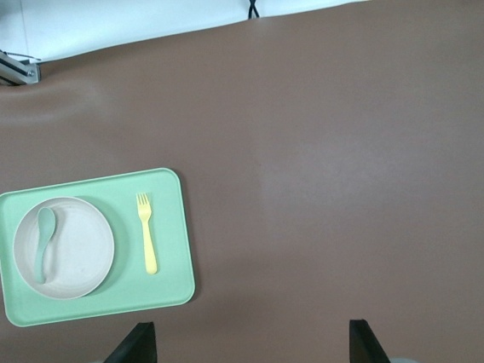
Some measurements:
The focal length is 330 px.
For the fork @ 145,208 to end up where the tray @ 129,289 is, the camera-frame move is 3 centimeters to the left, 16 centimeters down and 0 centimeters back.
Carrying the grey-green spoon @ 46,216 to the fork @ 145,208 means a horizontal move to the right in the frame.
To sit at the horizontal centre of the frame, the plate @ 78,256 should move right.
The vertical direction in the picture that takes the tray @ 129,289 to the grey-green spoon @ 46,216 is up.
